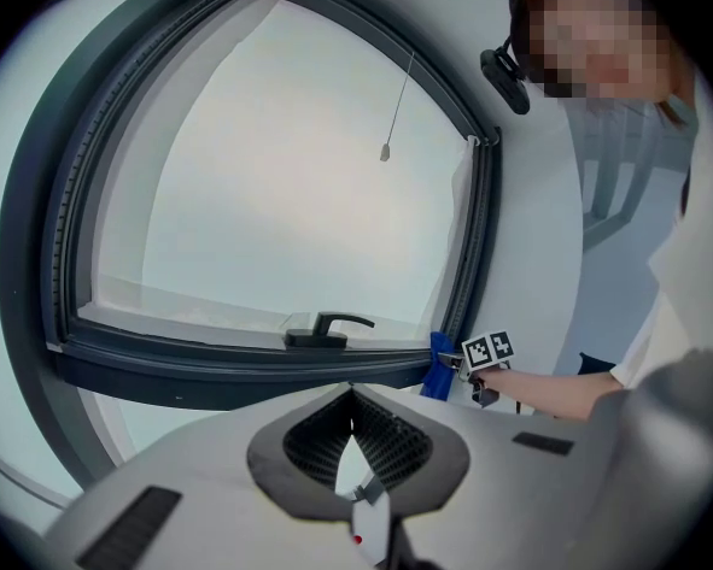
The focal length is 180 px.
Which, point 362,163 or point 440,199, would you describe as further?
point 440,199

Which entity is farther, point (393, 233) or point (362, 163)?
point (393, 233)

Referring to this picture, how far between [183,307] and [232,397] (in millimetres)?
150

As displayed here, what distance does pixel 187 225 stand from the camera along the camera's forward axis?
194 mm

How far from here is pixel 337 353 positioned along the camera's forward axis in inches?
12.06

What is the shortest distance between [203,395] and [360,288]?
32.4 cm

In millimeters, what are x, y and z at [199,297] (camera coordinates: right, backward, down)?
(-234, -220, 16)

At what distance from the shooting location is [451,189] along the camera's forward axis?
0.476 metres

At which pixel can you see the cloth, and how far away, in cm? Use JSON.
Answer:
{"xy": [442, 370], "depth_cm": 44.6}

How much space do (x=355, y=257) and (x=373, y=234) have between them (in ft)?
0.204

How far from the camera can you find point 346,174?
30.7cm

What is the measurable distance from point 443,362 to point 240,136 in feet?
2.088

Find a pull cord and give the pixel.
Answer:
(384, 154)

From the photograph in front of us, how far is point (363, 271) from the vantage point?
14.50 inches

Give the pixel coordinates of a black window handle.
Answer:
(325,333)

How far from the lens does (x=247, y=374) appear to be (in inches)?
7.95

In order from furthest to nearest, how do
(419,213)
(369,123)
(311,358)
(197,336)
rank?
(419,213), (369,123), (311,358), (197,336)

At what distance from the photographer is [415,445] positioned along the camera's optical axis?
0.058 m

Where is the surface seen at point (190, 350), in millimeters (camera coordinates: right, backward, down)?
(-211, -172, 82)

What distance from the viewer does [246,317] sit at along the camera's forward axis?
0.264 m
